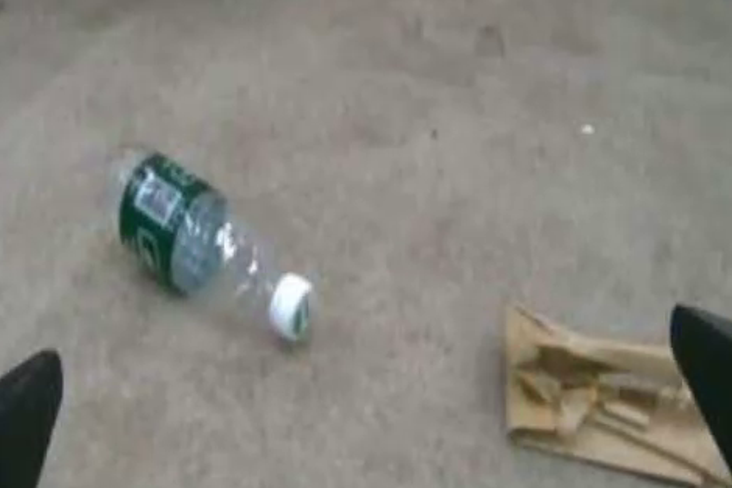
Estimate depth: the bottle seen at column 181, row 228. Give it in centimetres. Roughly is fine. The bottle seen at column 181, row 228 appears at a camera distance of 53 cm.
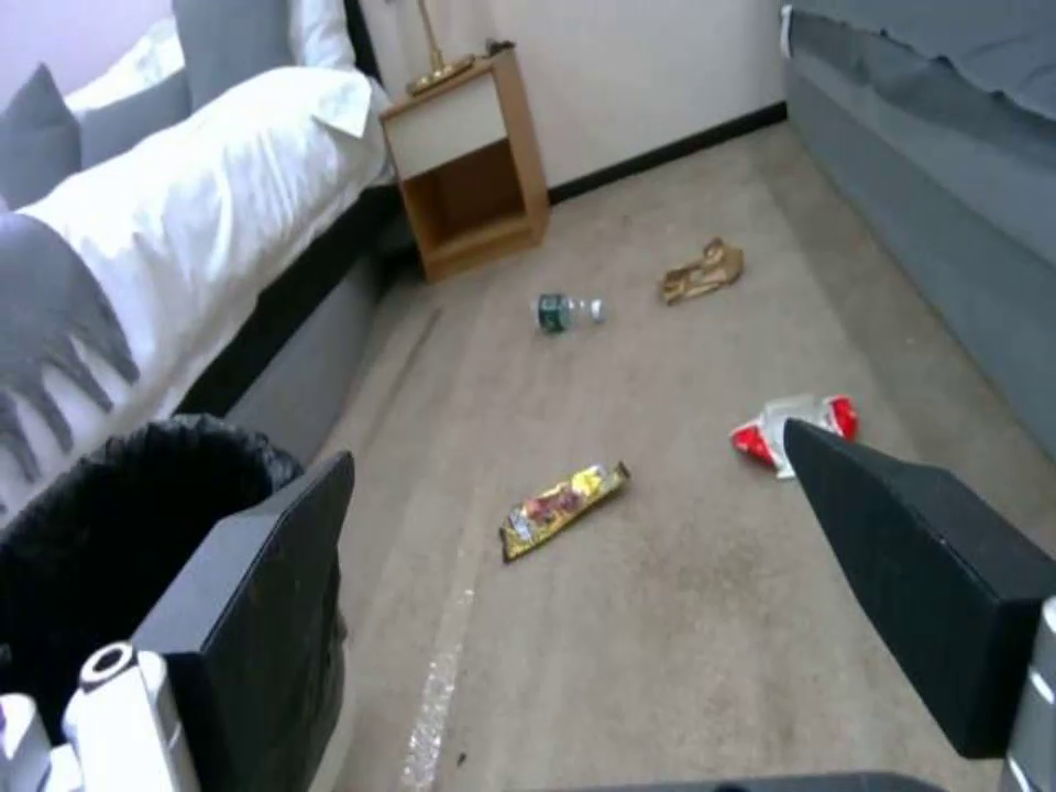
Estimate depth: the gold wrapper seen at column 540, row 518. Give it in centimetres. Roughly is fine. The gold wrapper seen at column 540, row 518 appears at a camera distance of 82 cm.
